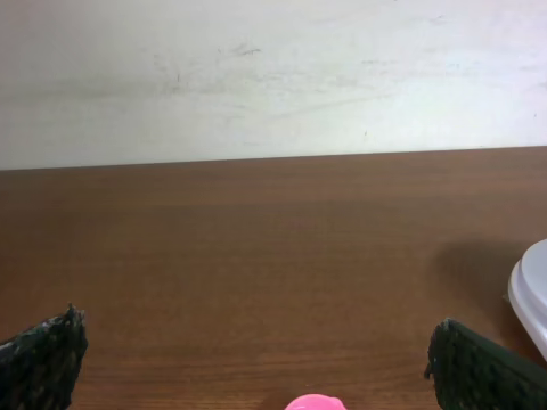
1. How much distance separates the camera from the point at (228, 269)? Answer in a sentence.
The depth is 38.1 cm.
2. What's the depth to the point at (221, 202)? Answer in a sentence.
It's about 50.2 cm away.
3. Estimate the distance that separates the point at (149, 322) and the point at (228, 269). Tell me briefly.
Around 9.3 cm, point to point.
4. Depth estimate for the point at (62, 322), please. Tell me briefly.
Looks like 8.4 cm.
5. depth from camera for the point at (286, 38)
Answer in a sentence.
Its depth is about 53.6 cm.
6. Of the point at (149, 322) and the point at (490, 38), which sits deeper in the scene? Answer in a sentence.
The farther one is the point at (490, 38).
